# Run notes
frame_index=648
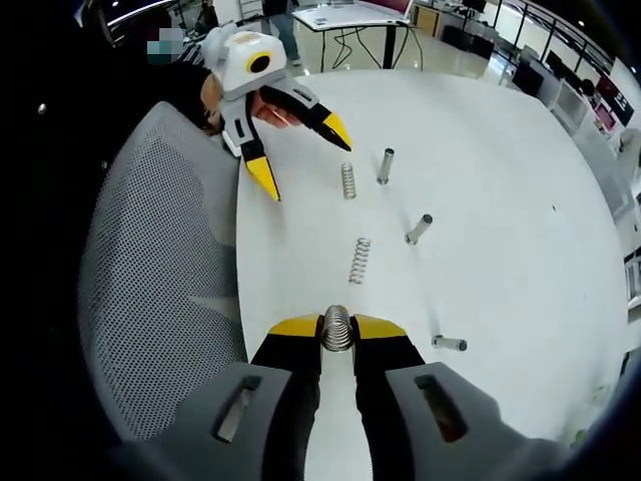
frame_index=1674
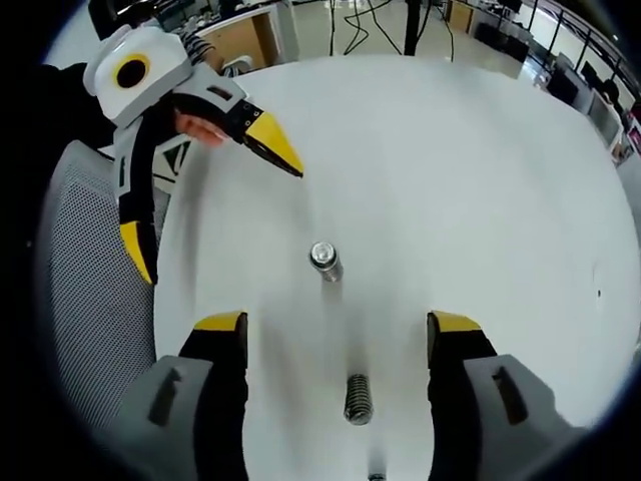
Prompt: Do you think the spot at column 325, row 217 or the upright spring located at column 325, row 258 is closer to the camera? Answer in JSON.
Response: {"result": "upright spring located at column 325, row 258"}

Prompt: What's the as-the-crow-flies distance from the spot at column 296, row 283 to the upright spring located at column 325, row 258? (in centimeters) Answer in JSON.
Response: {"result_cm": 5.4}

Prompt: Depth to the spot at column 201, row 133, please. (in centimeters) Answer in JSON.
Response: {"result_cm": 16.6}

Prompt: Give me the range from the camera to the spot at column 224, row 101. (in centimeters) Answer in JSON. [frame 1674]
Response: {"result_cm": 12.3}

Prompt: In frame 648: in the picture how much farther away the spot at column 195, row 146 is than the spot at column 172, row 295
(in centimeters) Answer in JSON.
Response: {"result_cm": 6.4}

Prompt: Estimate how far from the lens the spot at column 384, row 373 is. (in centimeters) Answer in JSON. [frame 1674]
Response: {"result_cm": 12.6}

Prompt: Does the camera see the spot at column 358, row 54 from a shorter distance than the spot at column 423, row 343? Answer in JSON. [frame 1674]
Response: {"result": false}

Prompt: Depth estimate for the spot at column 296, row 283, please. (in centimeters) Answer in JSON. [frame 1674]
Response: {"result_cm": 16.0}

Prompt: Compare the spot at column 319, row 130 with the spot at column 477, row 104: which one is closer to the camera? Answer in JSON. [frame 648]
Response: {"result": "spot at column 319, row 130"}

